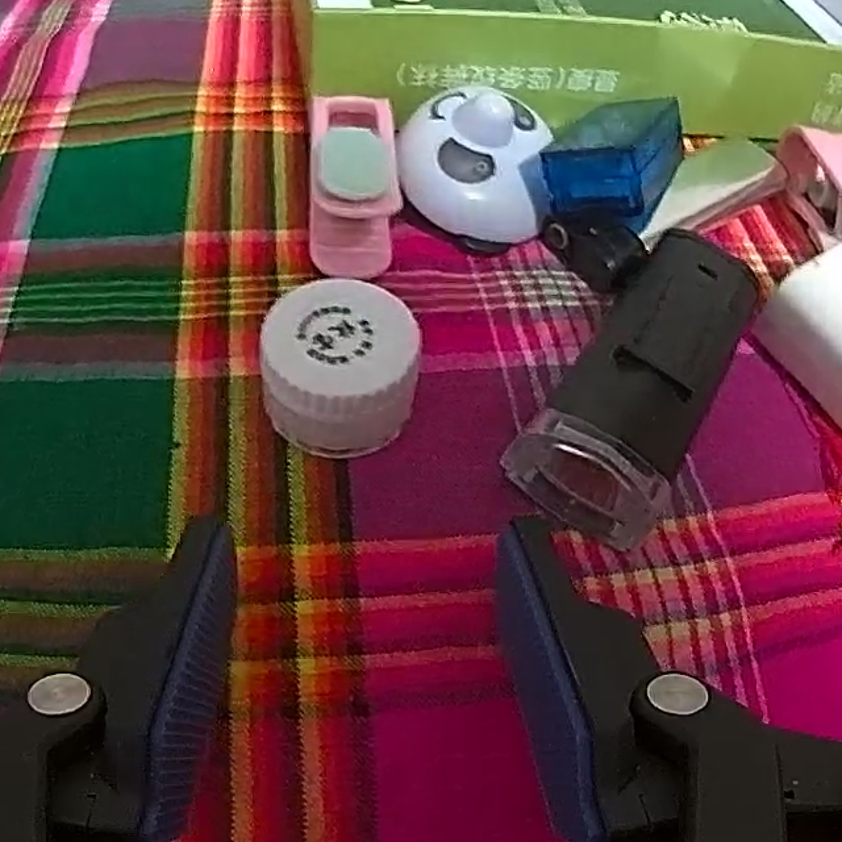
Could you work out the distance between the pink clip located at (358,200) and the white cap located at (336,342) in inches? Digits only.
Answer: 1.4
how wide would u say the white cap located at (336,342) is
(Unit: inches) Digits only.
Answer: 1.0
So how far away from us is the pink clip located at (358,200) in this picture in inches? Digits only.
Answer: 6.1
